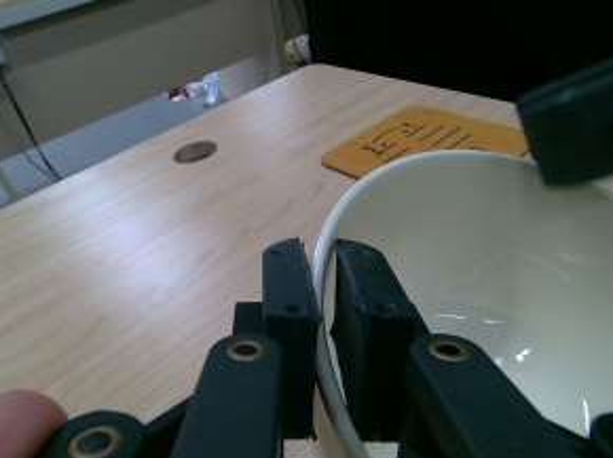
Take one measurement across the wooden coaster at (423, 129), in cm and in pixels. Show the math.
Physical size: about 15.5 cm
Edges: (335, 149), (505, 125)
Size in pixels = sqrt((505 - 335)^2 + (149 - 125)^2) = 172 px
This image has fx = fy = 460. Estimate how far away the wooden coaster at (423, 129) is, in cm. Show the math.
Distance from the camera = focal length * physical size / size in pixels = 460 * 15.5 / 172 = 41.5 cm
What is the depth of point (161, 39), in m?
1.563
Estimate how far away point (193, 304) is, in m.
0.315
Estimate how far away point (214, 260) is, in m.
0.347
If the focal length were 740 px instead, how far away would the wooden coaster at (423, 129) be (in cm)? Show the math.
Distance from the camera = focal length * physical size / size in pixels = 740 * 15.5 / 172 = 66.7 cm
